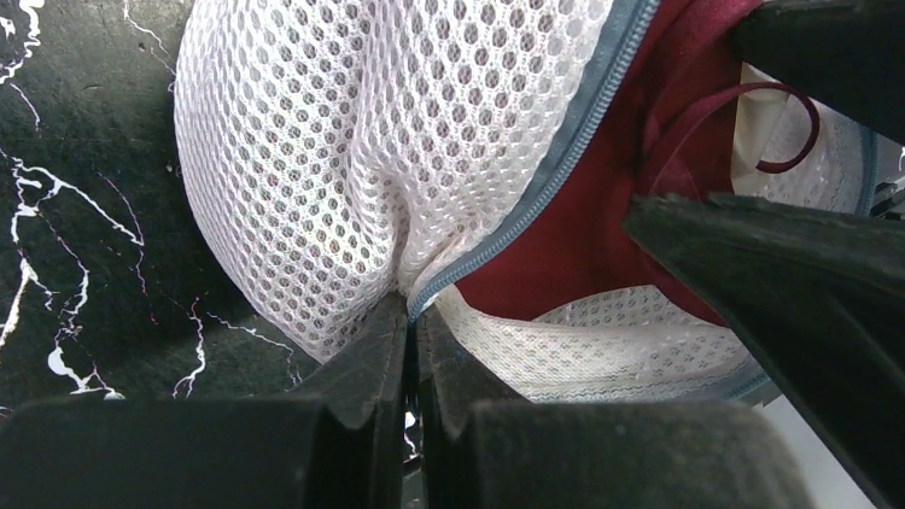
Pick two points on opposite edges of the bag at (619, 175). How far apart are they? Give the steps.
Real size ≈ 20.0 cm
Opposite edges: (185, 175), (864, 175)
Size in pixels = 864 − 185 = 679 px
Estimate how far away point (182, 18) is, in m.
0.157
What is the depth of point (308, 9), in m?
0.103
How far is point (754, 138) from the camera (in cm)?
15.1
